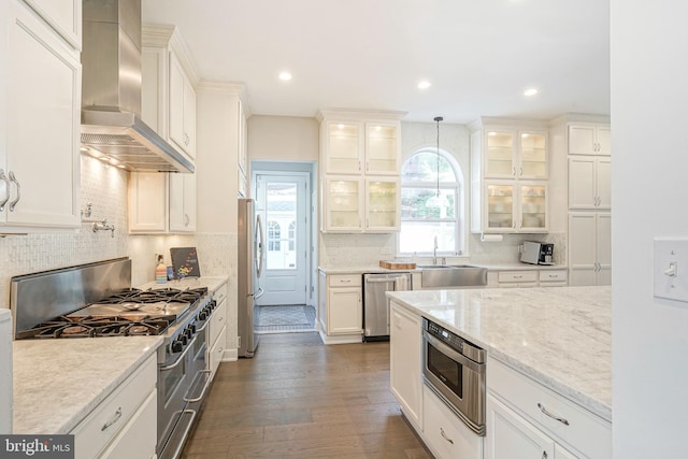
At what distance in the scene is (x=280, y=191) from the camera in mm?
6398

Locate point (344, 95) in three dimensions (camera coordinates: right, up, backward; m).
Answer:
(0.01, 1.54, -4.06)

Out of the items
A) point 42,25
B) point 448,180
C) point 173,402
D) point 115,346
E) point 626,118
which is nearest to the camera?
point 626,118

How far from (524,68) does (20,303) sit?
4143 mm

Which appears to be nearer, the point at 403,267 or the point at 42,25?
the point at 42,25

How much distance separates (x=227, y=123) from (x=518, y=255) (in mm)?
4423

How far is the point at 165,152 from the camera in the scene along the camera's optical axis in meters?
2.20

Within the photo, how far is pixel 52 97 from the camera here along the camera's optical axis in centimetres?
124

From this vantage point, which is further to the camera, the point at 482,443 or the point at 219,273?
the point at 219,273

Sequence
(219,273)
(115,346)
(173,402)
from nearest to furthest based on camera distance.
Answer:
(115,346), (173,402), (219,273)

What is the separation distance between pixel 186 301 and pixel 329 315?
2264mm

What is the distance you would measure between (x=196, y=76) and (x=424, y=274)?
3354 mm

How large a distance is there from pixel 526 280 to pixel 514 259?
2.11 feet

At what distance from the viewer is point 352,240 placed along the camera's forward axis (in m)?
4.91

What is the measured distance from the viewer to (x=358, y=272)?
170 inches

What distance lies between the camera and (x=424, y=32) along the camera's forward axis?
9.12ft

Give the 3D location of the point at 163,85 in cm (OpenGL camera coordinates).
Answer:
(-138, 111, -272)

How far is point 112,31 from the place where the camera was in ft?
6.22

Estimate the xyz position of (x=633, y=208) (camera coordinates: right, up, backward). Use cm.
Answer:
(61, 5, -75)

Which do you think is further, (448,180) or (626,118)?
(448,180)

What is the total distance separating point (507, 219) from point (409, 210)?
4.56 feet

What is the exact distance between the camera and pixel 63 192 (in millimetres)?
1306

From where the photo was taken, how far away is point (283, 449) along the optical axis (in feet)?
7.18
